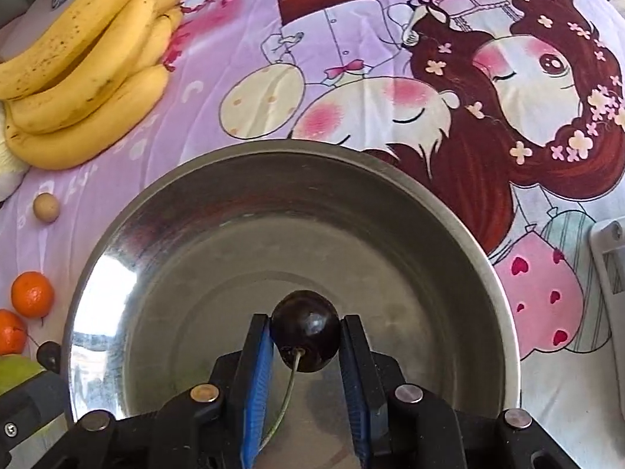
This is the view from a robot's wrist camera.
- Would someone who claims the green fruit near column 5, row 374 lies left of the image centre be mistaken?
1) no
2) yes
- 1) no
- If a scanner swept across the photo starting from its left edge, which would it reach first, the green fruit near column 5, row 374 or the dark cherry near column 306, row 323?
1) the dark cherry
2) the green fruit
- 2) the green fruit
- If the camera may only move in a straight line, which of the dark cherry near column 306, row 323 or the green fruit near column 5, row 374 is the longer trip to bump?
1) the green fruit
2) the dark cherry
- 1) the green fruit
- If both were identical tools, which would look larger to this wrist camera, the green fruit near column 5, row 374 or the dark cherry near column 306, row 323?
1) the green fruit
2) the dark cherry
- 2) the dark cherry
